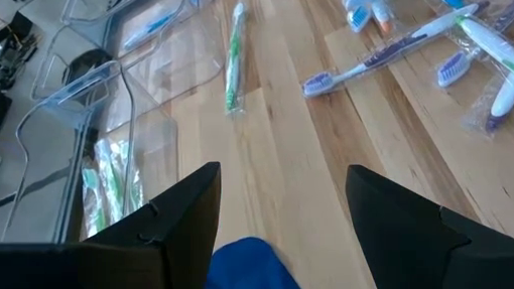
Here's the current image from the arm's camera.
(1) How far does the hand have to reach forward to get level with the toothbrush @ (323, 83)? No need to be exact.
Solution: 24 cm
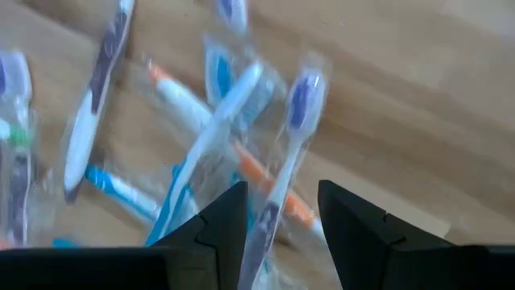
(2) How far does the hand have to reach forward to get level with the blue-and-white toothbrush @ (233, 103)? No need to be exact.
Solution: 2 cm
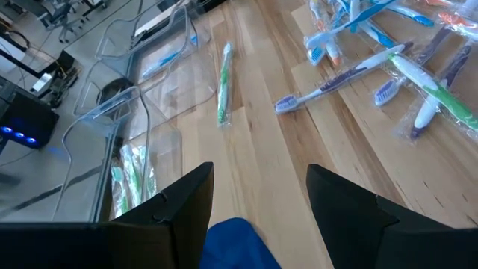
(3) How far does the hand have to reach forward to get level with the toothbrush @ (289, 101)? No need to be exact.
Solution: 23 cm
